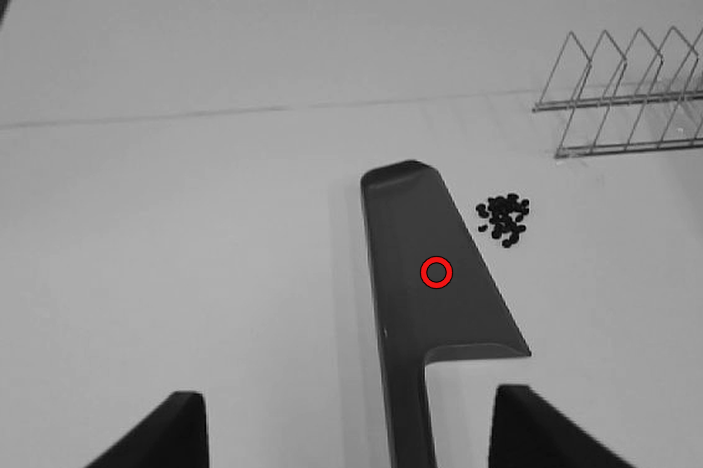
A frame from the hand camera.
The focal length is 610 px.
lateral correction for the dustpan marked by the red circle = right
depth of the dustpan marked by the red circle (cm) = 50.3
